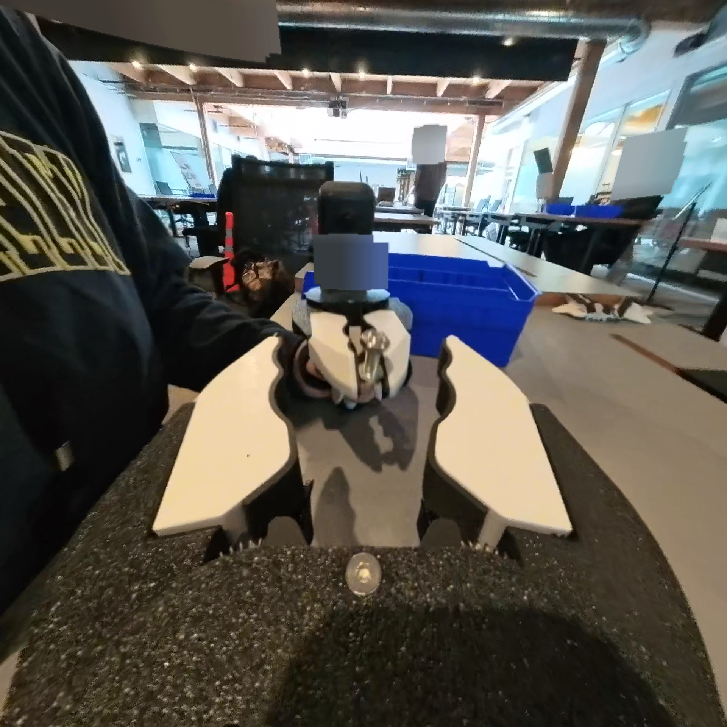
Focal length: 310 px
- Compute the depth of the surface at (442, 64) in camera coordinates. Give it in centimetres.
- Its depth is about 405.2 centimetres.
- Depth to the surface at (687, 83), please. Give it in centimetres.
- Somewhere near 391.5 centimetres.
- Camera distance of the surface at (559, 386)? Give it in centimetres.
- It's roughly 36.4 centimetres from the lens.
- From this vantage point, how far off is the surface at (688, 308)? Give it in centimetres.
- Its depth is about 314.4 centimetres.
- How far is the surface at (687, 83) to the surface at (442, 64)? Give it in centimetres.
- 313.5 centimetres
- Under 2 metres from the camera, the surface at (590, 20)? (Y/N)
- N.
